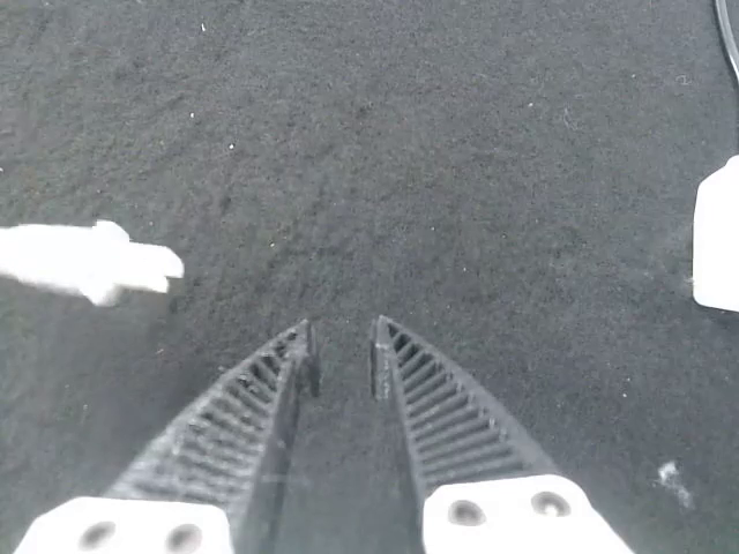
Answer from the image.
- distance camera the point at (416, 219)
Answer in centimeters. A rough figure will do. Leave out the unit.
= 19
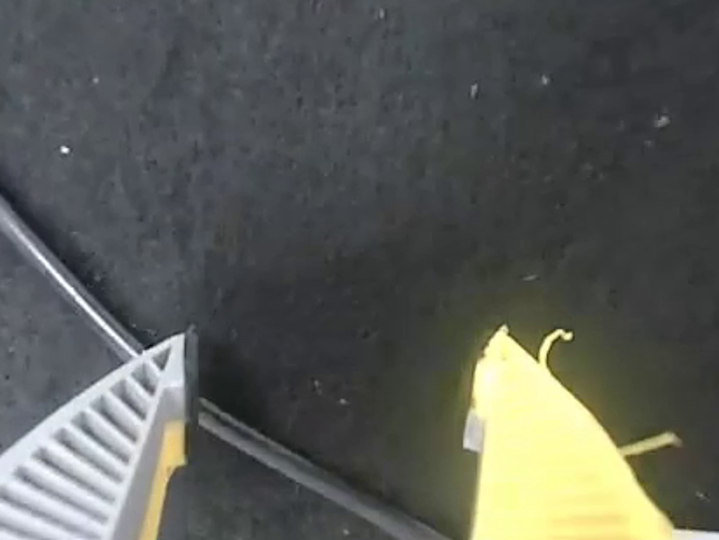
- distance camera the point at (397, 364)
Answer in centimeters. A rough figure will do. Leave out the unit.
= 13
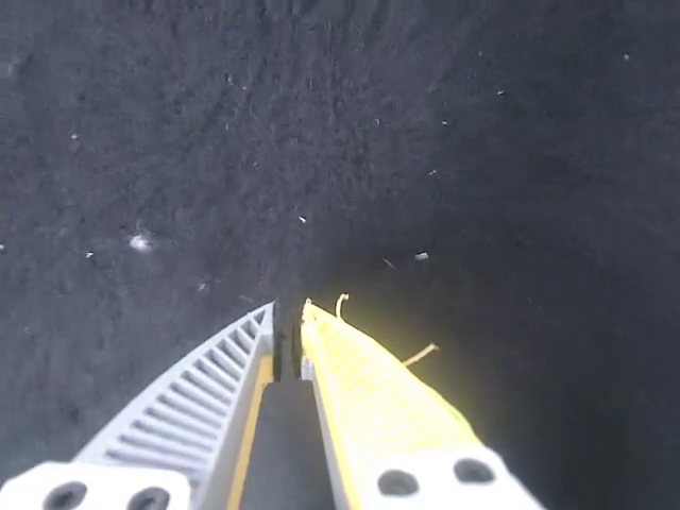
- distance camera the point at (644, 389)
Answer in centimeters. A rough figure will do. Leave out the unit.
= 15
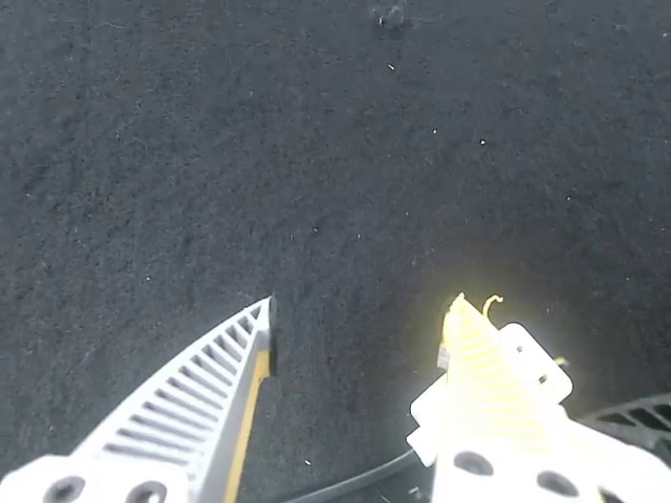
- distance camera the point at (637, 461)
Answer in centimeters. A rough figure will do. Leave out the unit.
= 8
